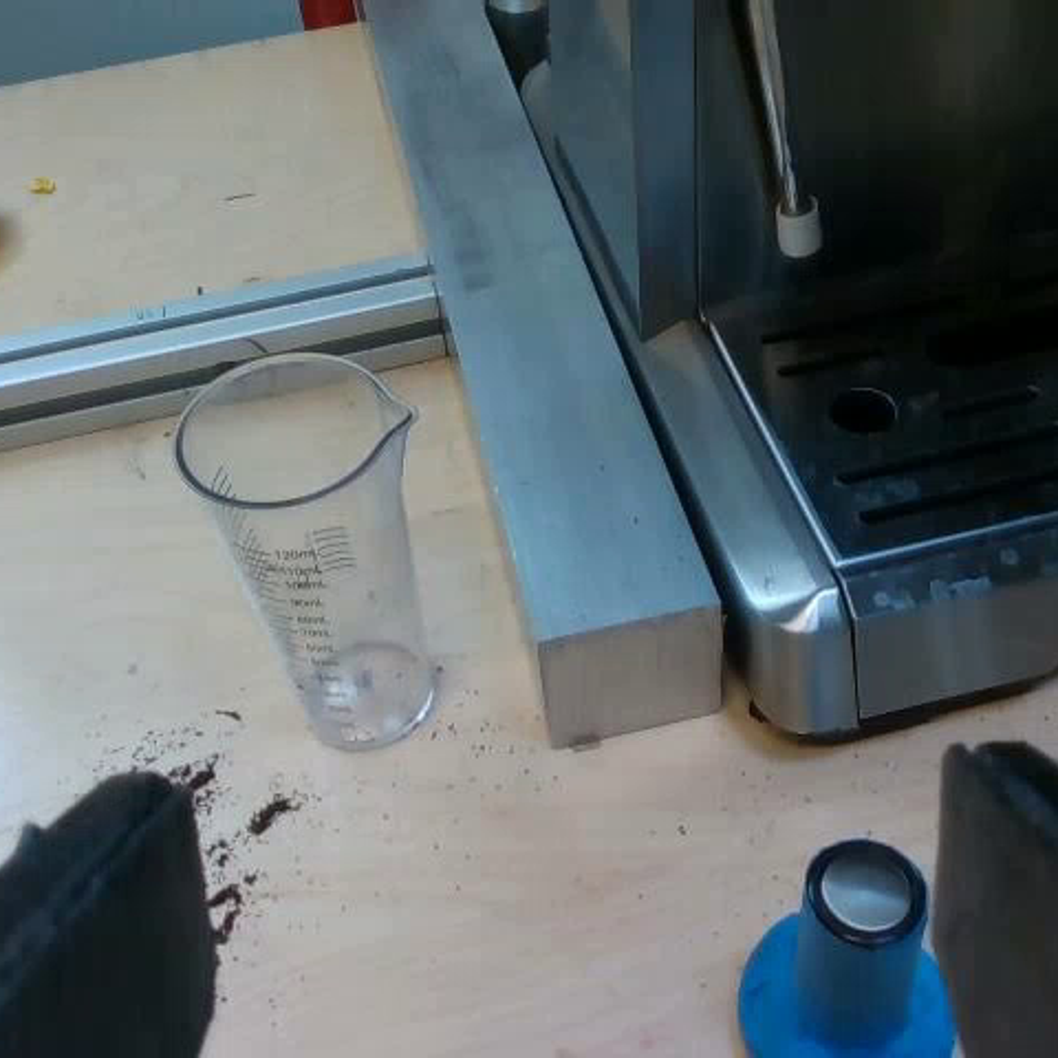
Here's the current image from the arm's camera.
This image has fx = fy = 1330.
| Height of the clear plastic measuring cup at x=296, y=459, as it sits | 115 mm |
